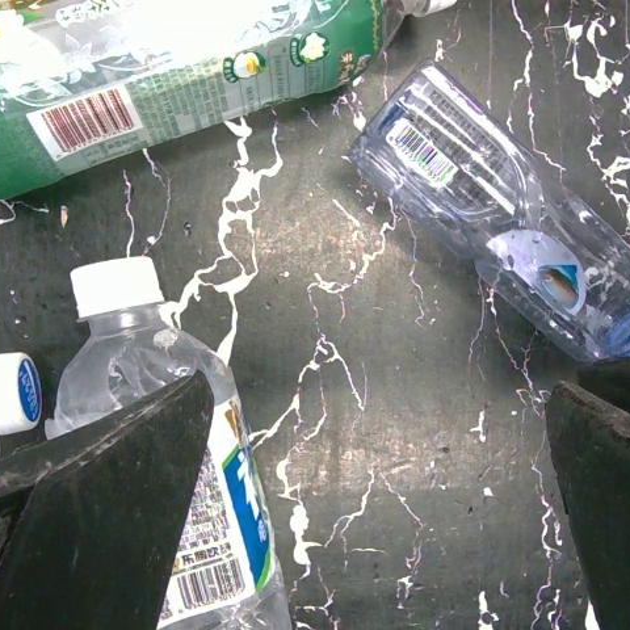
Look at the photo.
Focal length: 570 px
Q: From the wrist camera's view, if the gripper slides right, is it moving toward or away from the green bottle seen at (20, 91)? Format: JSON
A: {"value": "away from"}
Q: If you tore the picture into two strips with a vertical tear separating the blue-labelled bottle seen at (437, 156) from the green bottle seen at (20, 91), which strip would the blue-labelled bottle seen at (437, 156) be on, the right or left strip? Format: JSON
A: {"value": "right"}
